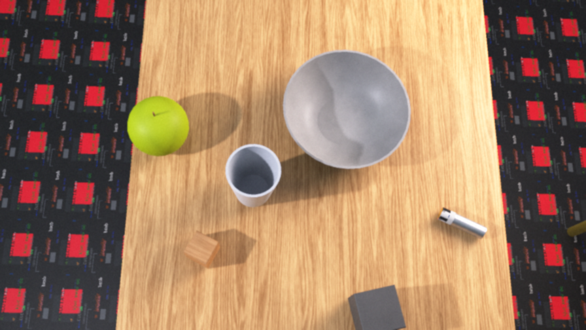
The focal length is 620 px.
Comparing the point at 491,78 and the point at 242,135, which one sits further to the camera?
the point at 491,78

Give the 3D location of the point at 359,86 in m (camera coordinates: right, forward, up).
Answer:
(0.097, 0.910, 0.114)

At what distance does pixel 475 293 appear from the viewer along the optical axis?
84.0cm

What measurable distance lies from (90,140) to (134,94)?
0.19 m

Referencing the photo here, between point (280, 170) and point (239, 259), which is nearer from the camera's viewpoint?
point (280, 170)

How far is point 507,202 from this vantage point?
72.75 inches

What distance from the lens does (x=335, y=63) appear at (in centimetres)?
89.5

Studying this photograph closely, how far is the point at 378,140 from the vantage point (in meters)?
0.89

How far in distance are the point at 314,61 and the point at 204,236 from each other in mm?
288

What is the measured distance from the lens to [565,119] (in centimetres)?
194.5

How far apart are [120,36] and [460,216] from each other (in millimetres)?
1402

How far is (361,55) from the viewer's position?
34.74 inches

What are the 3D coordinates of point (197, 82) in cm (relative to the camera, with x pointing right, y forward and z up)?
(-14.0, 90.9, 12.1)

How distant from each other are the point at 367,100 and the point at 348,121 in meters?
0.04

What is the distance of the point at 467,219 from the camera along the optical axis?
33.64 inches

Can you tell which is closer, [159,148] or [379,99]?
[159,148]

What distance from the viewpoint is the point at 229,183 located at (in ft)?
2.53
